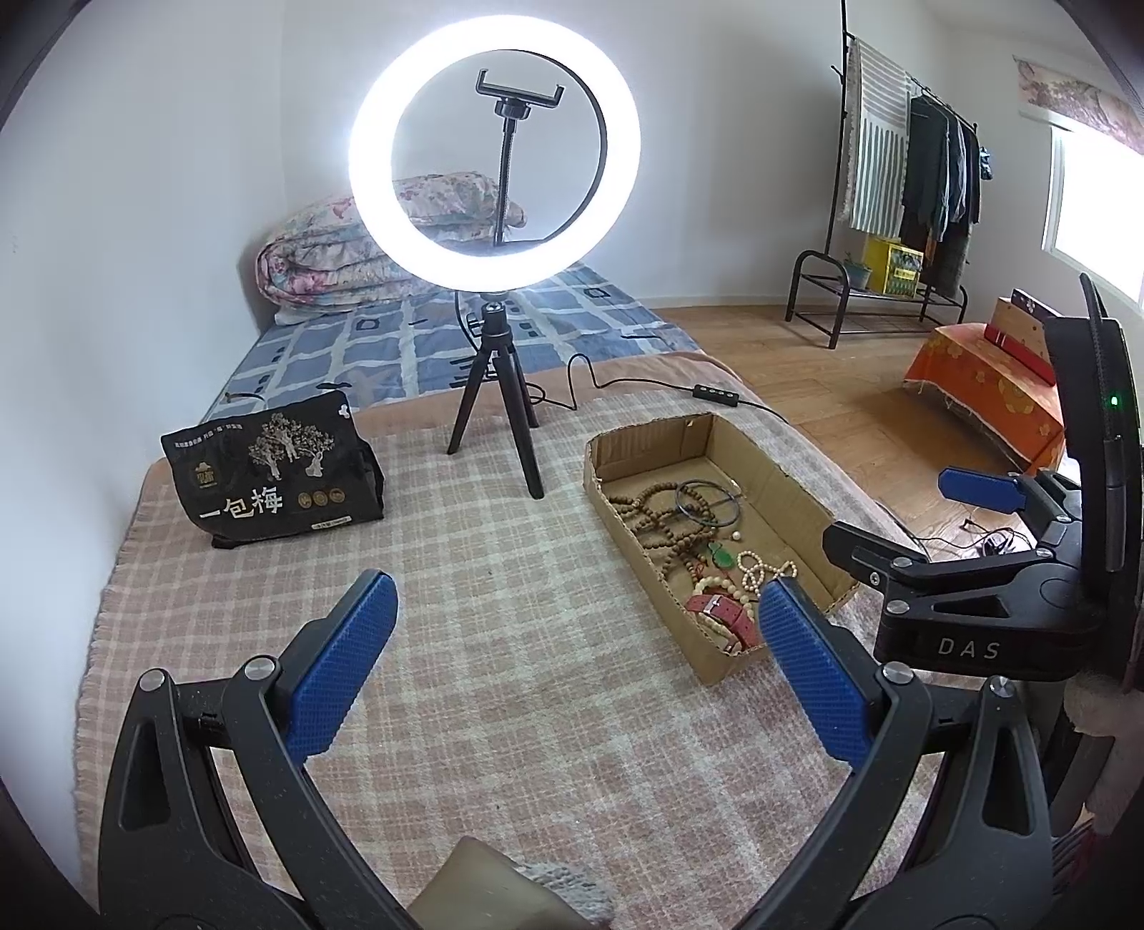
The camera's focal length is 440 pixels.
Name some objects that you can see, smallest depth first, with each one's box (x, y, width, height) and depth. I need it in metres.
red strap watch: [685, 594, 77, 55], 0.282 m
ring light: [349, 16, 292, 277], 0.285 m
black snack bag: [162, 391, 222, 157], 0.381 m
brown bead necklace: [608, 481, 110, 102], 0.394 m
cardboard box: [584, 413, 273, 272], 0.410 m
yellow box: [863, 236, 61, 62], 1.612 m

